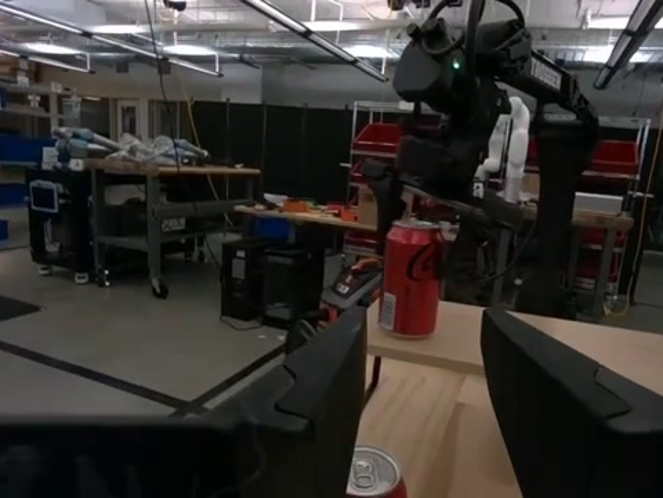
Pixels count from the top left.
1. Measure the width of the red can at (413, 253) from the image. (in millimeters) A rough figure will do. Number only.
60
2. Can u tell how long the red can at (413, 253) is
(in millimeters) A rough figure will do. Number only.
126
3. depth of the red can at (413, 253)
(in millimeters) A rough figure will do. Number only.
470
